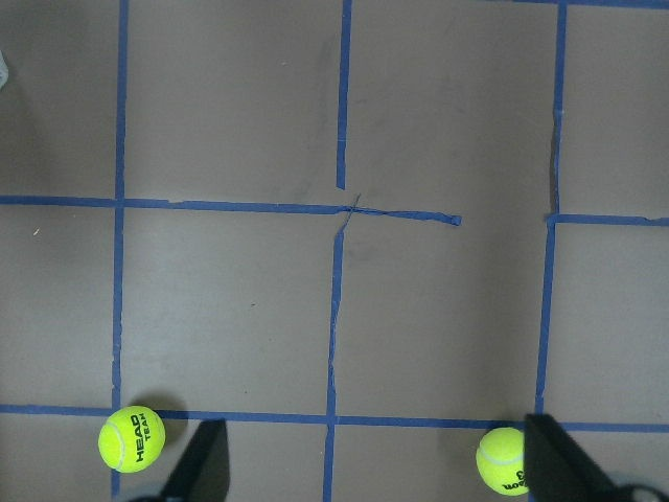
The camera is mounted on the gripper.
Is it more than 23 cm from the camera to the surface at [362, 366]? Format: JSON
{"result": true}
